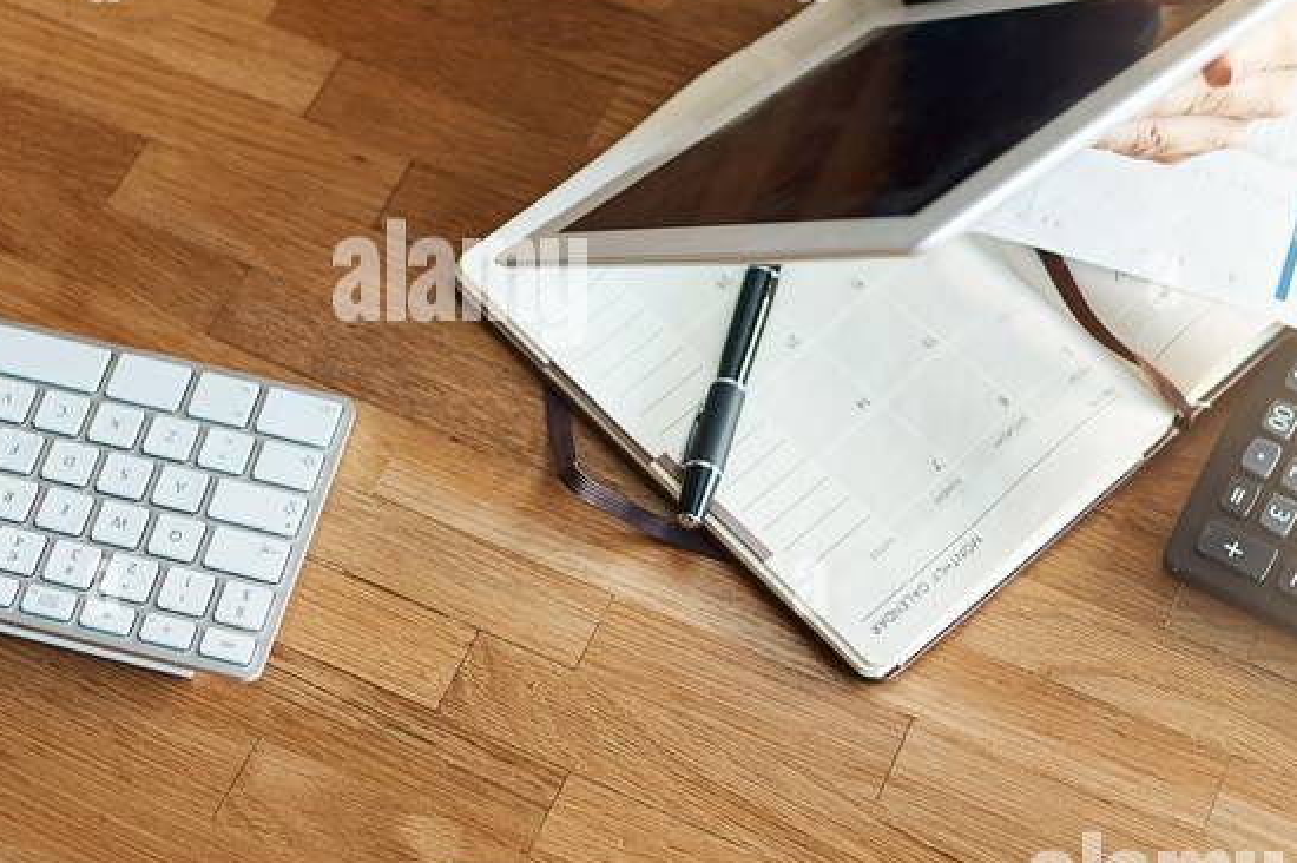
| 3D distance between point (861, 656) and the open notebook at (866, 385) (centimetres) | 9.8 |
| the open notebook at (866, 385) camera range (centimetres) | 97.2 |
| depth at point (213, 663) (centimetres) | 91.7 |
